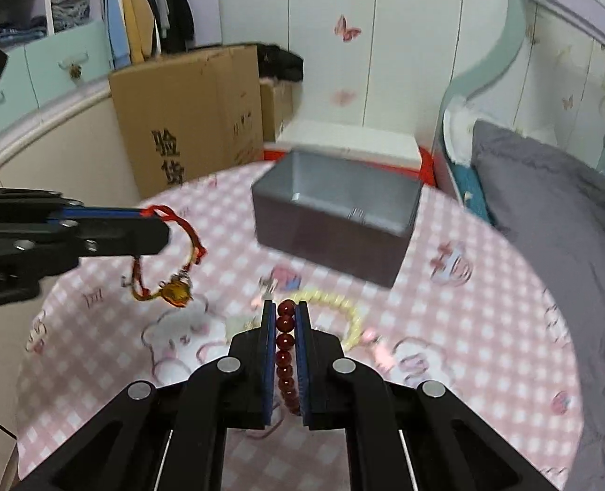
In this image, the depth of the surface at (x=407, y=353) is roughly 206 mm.
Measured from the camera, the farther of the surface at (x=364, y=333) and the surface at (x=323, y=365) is the surface at (x=364, y=333).
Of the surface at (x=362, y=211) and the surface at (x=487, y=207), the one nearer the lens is the surface at (x=362, y=211).
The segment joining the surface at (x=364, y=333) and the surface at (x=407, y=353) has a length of 38 mm.
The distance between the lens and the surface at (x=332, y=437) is 160 mm.
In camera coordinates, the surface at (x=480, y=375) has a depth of 186 mm.
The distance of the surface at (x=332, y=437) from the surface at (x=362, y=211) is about 233 mm.
